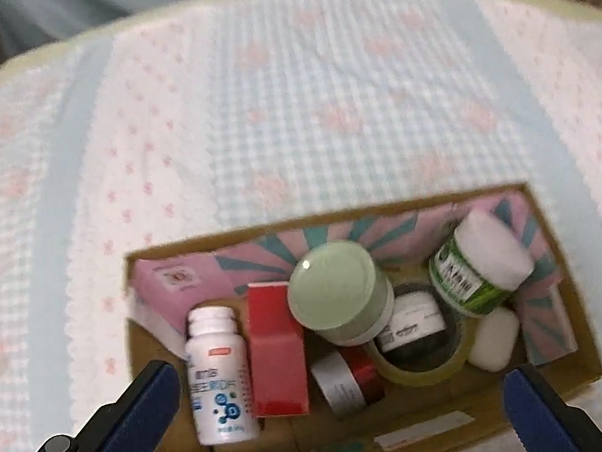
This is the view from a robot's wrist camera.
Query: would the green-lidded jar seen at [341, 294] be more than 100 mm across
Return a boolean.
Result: False
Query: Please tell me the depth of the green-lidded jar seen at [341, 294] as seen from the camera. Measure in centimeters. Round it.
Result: 25 cm.
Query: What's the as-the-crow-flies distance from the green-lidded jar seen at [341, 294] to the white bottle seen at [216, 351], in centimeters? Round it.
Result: 10 cm.
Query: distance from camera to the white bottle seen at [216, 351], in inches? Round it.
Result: 10 in.
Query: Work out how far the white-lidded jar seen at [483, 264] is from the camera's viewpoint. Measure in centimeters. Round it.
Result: 25 cm.
